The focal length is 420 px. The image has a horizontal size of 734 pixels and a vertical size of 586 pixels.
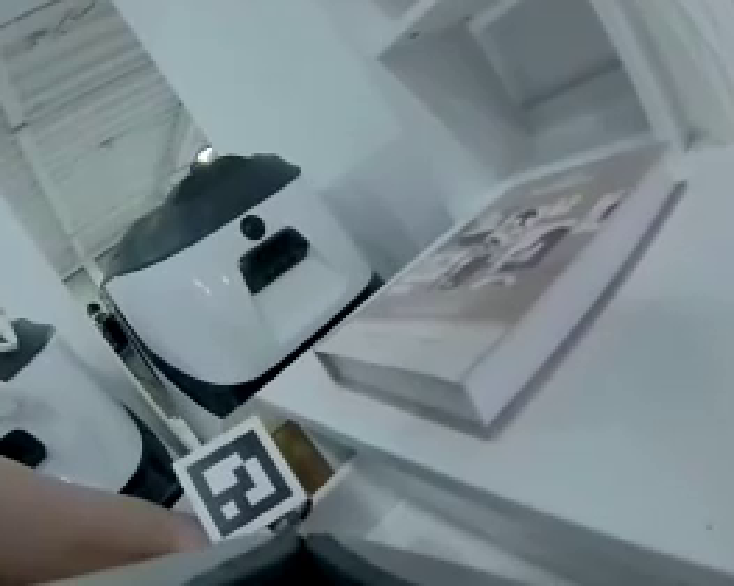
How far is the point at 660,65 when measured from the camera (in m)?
0.33

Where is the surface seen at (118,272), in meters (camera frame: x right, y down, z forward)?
(-0.542, -0.052, 0.828)

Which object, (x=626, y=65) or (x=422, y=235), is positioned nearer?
(x=626, y=65)

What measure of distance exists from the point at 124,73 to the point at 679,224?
134.13 inches

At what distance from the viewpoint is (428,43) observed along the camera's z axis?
57.3 cm

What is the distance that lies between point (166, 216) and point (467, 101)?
608 millimetres

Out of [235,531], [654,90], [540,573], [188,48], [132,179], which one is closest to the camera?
[235,531]

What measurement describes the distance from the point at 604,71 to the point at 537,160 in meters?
0.17

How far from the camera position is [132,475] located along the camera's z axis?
0.69m

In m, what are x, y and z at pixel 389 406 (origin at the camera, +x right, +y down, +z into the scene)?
(0.015, 0.073, 0.270)

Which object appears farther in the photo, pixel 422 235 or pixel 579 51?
pixel 422 235

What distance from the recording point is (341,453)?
0.46 metres

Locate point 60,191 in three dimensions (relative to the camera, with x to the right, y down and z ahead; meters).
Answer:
(-2.484, -0.885, 2.883)

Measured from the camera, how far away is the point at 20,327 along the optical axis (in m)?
0.66

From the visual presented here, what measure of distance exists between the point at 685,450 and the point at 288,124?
121.1 cm

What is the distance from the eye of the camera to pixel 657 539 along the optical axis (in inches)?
4.30

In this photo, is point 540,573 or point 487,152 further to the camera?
point 487,152

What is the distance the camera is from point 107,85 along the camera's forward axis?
99.85 inches

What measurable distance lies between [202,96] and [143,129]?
2.40 meters

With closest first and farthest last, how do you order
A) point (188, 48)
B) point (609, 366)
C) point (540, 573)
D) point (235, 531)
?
point (609, 366) → point (235, 531) → point (540, 573) → point (188, 48)

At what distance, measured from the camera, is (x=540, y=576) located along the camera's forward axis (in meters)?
0.29

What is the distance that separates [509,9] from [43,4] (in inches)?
79.50

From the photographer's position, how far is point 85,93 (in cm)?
244.2
